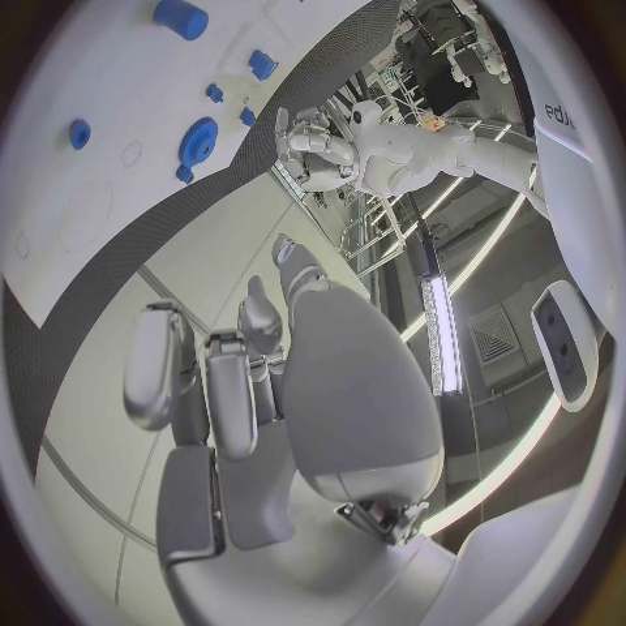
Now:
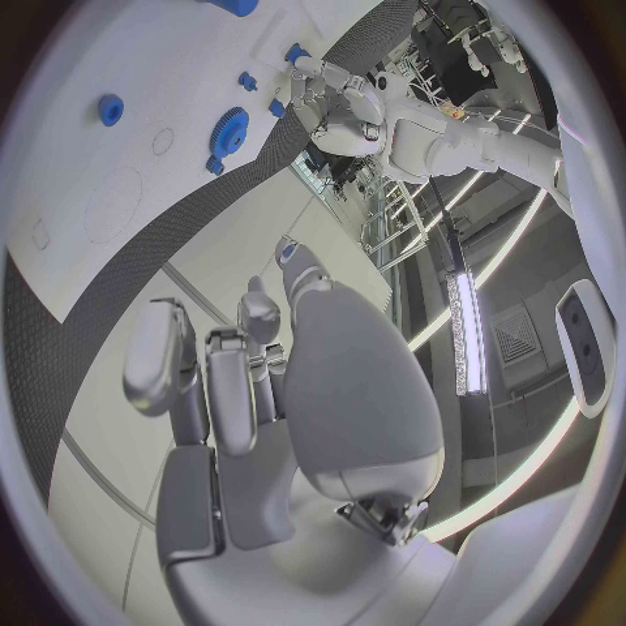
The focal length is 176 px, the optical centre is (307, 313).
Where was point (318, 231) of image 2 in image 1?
[297, 237]
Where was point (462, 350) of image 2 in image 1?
[437, 351]
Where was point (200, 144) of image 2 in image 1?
[168, 154]
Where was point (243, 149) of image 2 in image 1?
[212, 157]
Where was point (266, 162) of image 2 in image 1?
[241, 168]
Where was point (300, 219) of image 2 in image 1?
[279, 225]
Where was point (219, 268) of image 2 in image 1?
[197, 273]
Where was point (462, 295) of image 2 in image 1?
[437, 299]
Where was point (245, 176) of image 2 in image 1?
[219, 182]
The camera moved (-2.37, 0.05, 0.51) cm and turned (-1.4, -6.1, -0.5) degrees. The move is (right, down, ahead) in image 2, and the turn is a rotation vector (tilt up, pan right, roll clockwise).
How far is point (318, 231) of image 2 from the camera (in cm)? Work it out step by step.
In image 1: (297, 237)
Lens distortion: too large to triangulate
Depth ≈ 133.2 cm
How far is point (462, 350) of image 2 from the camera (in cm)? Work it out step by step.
In image 1: (437, 351)
Lens distortion: too large to triangulate
Depth ≈ 49.0 cm
